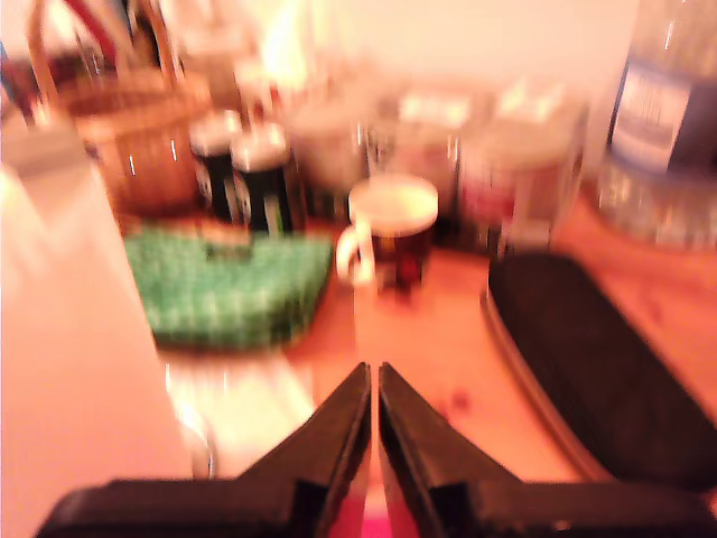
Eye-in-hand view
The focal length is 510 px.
What's the real length of the mug at (392,206), longest dimension? A rough figure will do. Spell it out.
eleven centimetres
Confirm or deny: the mug at (392,206) is wider than 3 centimetres. (yes/no)
yes
How long would a straight line from the mug at (392,206) to the wicker basket at (132,117) be? A rough figure will do. Spell it out.
thirty-one centimetres
